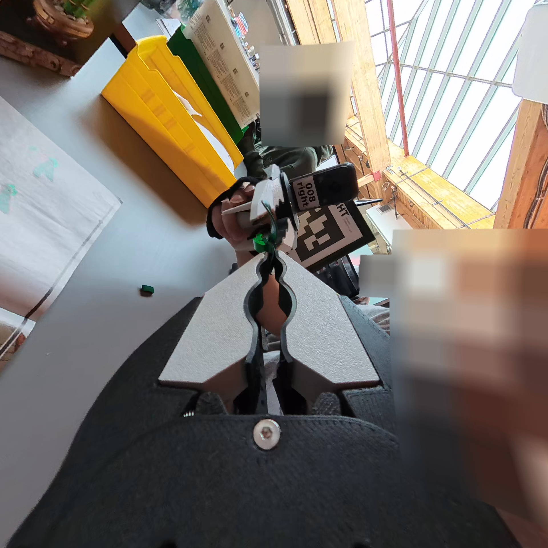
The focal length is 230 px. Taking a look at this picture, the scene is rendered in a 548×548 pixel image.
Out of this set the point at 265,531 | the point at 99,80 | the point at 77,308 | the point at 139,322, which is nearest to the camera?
the point at 265,531

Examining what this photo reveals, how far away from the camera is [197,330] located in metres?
0.081

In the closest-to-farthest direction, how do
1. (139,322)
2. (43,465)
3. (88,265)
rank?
(43,465)
(88,265)
(139,322)

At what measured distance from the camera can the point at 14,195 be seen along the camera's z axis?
0.204 metres

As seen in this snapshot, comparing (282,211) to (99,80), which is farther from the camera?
(99,80)

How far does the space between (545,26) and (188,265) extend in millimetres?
2635

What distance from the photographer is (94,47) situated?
30.6 cm

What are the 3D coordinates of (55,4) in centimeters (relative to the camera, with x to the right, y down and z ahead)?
(-22.6, -27.9, 23.8)

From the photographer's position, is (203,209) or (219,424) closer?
(219,424)

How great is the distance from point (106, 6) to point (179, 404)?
1.447 ft

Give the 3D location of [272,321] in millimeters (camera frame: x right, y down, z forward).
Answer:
(-3, 97, 468)

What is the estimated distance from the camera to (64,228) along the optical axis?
231mm

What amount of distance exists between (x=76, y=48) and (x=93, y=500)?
0.467 metres

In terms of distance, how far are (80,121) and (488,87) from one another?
7.366 m

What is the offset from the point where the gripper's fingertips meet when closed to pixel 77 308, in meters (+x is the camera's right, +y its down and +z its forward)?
(-0.180, 0.047, 0.059)

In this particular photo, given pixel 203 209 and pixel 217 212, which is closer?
pixel 217 212

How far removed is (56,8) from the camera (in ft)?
0.792

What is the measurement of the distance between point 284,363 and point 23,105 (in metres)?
0.386

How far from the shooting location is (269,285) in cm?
45.2

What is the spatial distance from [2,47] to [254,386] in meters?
0.505

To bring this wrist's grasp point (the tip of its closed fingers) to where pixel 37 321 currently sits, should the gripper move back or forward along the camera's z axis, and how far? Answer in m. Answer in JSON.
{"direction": "forward", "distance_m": 0.030}

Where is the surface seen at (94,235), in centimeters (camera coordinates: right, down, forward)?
(-20.2, -4.3, 25.7)

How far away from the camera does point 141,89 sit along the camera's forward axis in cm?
36.6

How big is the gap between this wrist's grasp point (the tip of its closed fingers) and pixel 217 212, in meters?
0.153

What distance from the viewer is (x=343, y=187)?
0.932ft

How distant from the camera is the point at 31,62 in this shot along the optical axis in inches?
10.70

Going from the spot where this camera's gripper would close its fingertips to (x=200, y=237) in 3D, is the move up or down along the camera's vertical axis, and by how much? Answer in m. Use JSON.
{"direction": "up", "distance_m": 0.059}
